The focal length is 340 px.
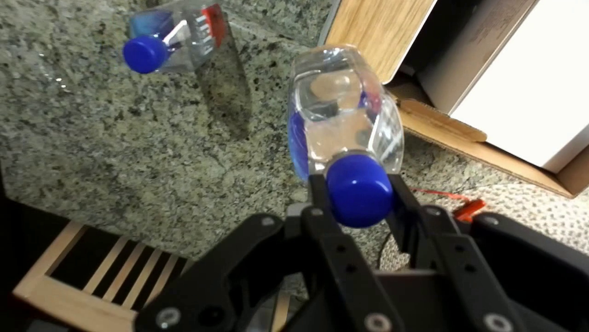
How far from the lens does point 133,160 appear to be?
0.581 metres

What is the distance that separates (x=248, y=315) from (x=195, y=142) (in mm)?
472

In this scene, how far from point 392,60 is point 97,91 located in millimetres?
434

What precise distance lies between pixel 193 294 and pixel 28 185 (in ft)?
2.409

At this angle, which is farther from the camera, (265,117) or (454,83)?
(265,117)

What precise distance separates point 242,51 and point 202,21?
0.345 ft

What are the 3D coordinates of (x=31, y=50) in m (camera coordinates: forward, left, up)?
(0.491, 0.386, 0.168)

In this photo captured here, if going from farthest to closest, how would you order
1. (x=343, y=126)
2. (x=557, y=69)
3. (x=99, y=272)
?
(x=99, y=272), (x=557, y=69), (x=343, y=126)

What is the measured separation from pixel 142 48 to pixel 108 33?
235 millimetres

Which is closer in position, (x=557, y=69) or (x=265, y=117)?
(x=557, y=69)

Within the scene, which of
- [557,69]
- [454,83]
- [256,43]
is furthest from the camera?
[256,43]

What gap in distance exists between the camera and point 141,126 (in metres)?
0.542

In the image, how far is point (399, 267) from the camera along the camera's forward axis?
25.70 inches

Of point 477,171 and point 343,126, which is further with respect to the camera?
point 477,171

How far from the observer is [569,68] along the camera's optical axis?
0.328m

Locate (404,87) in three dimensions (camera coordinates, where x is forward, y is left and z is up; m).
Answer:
(0.470, -0.150, 0.111)

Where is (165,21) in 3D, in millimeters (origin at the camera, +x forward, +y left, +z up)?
(319, 124, 137)

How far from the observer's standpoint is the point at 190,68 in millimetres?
362

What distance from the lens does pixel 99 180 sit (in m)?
0.615

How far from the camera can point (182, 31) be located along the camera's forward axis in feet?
1.067

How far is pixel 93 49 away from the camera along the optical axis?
18.86 inches

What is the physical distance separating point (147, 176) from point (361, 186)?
1.757 feet

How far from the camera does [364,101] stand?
196mm
